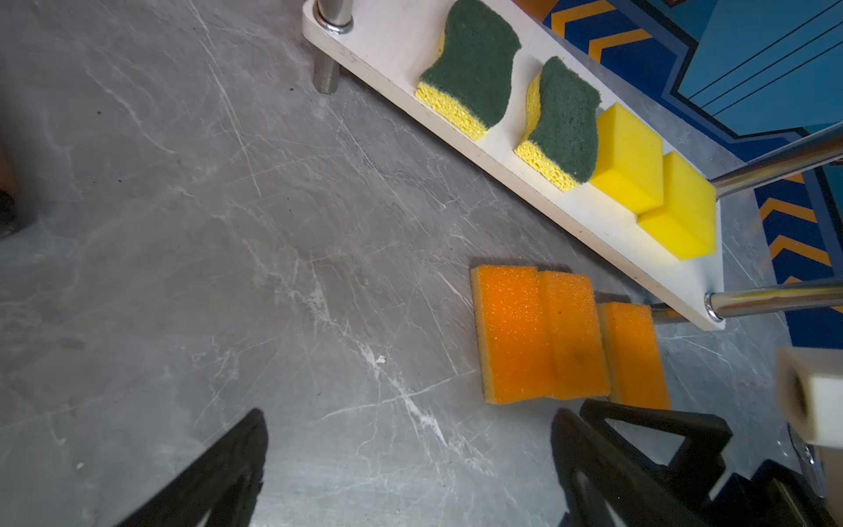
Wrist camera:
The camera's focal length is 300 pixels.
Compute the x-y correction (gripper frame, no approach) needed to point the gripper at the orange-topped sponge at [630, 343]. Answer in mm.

It's 247 millimetres right and 137 millimetres down.

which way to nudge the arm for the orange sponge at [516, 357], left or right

Pretty sure it's right.

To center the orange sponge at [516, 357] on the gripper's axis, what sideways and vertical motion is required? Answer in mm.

Move 98 millimetres right and 108 millimetres down.

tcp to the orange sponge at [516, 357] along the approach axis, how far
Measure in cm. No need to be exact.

The orange sponge at [516, 357] is 14 centimetres ahead.

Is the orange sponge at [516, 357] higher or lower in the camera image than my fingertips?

In the camera image, the orange sponge at [516, 357] appears higher than the fingertips.

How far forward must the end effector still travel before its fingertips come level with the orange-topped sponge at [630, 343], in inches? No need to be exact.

7 inches or so.

